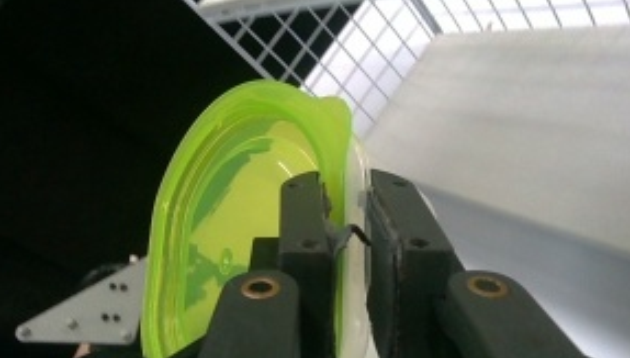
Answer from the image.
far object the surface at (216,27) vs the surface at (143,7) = surface at (143,7)
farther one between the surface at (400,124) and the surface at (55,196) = surface at (55,196)
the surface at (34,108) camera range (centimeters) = 107.1
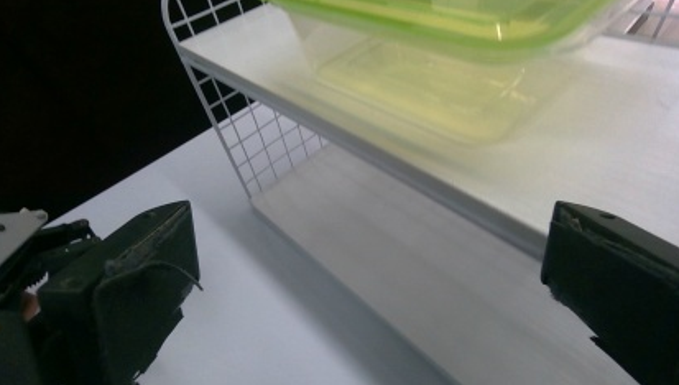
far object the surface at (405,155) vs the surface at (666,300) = surface at (405,155)
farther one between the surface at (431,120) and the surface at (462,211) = surface at (431,120)
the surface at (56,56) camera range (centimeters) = 94.2
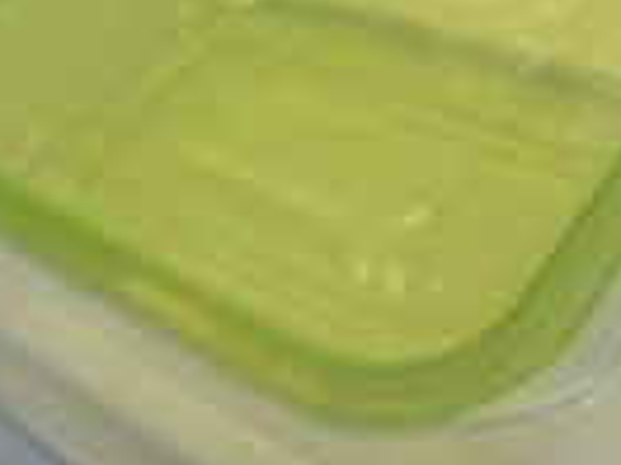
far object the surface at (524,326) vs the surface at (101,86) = surface at (101,86)
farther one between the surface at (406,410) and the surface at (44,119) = surface at (44,119)
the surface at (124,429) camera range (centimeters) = 16.8
